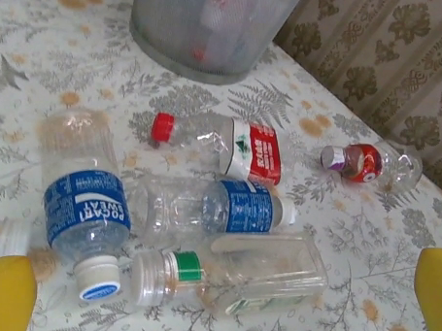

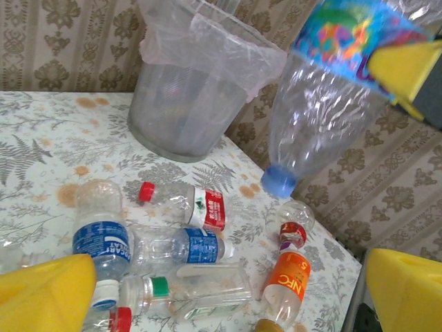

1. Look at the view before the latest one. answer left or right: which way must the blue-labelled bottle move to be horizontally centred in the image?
right
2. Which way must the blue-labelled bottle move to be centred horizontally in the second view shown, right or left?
right
